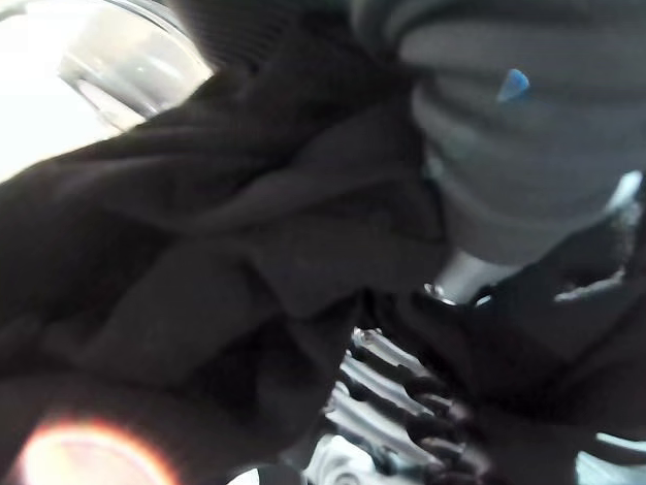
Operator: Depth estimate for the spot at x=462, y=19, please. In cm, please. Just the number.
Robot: 5
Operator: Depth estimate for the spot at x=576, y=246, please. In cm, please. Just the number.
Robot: 10
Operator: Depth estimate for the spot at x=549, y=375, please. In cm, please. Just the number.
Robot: 10
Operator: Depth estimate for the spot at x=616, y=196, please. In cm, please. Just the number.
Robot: 8
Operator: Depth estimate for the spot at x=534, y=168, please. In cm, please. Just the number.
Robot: 7
